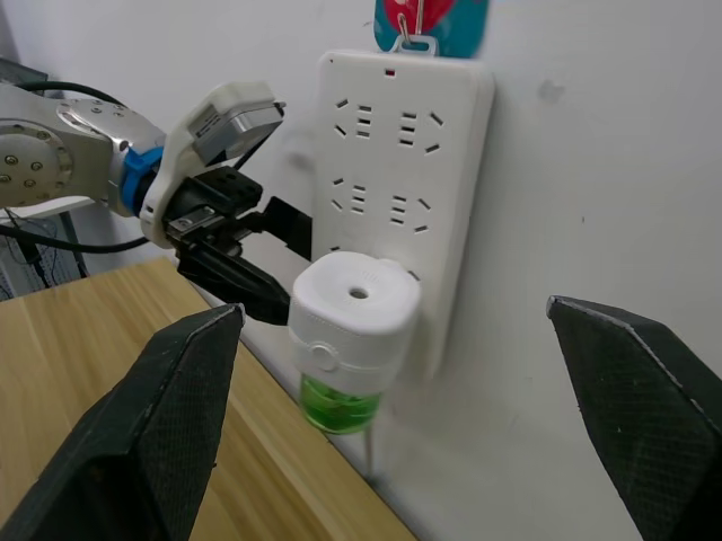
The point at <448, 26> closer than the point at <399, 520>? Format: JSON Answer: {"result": true}
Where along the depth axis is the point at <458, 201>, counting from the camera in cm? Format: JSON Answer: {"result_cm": 21.6}
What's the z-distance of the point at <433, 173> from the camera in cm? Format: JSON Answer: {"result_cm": 21.9}
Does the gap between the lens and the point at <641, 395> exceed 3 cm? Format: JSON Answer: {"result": true}
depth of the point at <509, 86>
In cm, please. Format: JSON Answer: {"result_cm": 21.0}
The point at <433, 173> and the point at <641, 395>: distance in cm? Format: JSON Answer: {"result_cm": 16.3}
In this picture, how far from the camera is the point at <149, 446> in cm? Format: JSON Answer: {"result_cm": 5.9}
